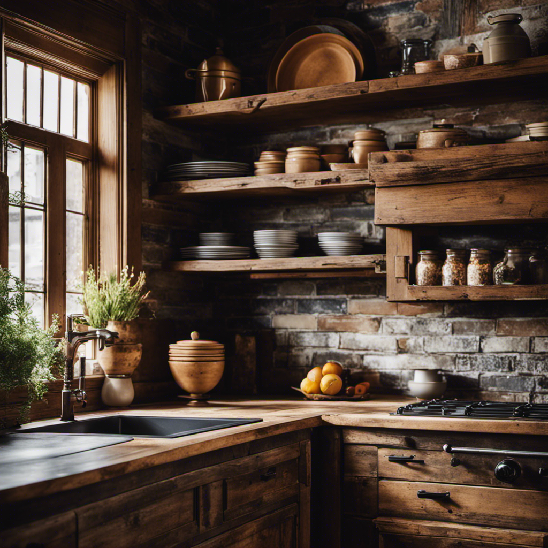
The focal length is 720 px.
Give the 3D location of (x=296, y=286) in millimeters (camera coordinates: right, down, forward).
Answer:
(117, 66, 3805)

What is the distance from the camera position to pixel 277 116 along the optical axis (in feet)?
11.9

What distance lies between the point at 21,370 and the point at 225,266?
1.32 metres

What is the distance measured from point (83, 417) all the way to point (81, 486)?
3.70 ft

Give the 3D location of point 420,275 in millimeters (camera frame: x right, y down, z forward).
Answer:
(636, 8, 3137)

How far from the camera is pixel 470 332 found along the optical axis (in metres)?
3.42

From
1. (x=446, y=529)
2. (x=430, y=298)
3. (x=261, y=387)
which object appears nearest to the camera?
(x=446, y=529)

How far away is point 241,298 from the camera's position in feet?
12.9

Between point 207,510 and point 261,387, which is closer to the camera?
point 207,510

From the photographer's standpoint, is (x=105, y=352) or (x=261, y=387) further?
(x=261, y=387)

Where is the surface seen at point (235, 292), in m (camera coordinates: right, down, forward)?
(-0.21, 0.10, 3.96)

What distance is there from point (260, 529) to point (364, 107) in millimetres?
2006

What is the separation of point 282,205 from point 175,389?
1110 mm

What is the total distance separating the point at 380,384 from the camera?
3.59m

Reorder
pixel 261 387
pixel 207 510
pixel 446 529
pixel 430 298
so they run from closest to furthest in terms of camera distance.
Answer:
pixel 207 510 → pixel 446 529 → pixel 430 298 → pixel 261 387

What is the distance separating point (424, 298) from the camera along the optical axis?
10.1 ft

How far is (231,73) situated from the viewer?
3646mm

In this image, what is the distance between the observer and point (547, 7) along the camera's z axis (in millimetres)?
3344

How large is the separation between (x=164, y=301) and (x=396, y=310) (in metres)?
1.16

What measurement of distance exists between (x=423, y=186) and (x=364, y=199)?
60 cm

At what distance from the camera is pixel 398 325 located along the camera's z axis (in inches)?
140

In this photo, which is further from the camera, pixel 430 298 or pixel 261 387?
pixel 261 387

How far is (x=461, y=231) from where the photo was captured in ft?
11.3
